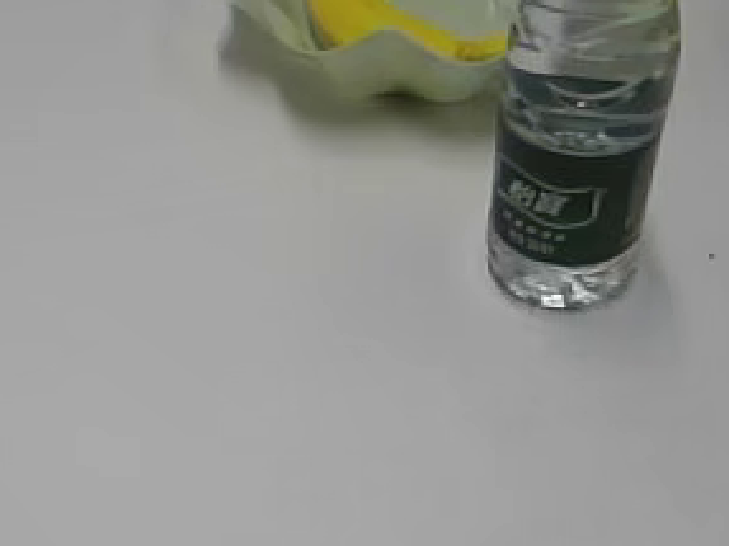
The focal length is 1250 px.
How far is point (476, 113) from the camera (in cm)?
57.8
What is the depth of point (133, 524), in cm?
42.8
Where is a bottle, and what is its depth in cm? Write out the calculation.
Pixel: (598, 21)
Edge pixels: (509, 61), (670, 83)
Apparent span = √((670 - 509)² + (83 - 61)²) = 162 px
Real span ≈ 5.3 cm
Depth = focal length · real span / apparent span = 1250 · 5.3 / 162 = 40.9 cm
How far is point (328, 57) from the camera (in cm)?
54.5
